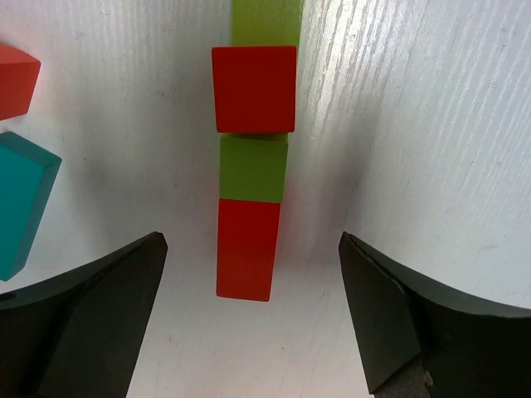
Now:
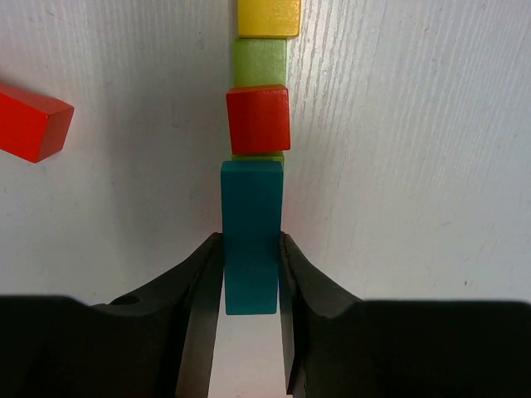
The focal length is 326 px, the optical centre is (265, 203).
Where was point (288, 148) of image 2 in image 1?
[291, 129]
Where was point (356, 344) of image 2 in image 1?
on the gripper
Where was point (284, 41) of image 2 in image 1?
out of view
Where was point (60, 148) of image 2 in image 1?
[25, 112]
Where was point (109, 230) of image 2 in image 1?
[80, 214]
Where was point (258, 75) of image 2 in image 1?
[263, 33]
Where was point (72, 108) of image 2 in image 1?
[38, 62]
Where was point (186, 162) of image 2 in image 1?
[171, 141]
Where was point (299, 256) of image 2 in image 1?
on the gripper
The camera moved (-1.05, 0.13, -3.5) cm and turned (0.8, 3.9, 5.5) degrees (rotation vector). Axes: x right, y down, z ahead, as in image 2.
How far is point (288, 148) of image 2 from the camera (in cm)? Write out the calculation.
Same point in image 1: (291, 129)
Lens distortion: small
Without the rotation = (291, 129) rotated by (-0.8, -3.9, -5.5) degrees = (262, 133)
Disparity in x = 262 - 288 = -26 px
Pixels from centre = 262 - 265 = -3 px
Depth = (focal length · move right - pixels from centre · move ahead) / disparity = (326 · (-1.05) - (-3) · (-3.5)) / (-26) = (-342.3 - 10.5) / (-26) = -352.8 / (-26) = 13.6 cm
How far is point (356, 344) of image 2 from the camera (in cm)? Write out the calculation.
Same point in image 1: it moves with the camera, so can't triangulate
Depth ≈ 3.6 cm
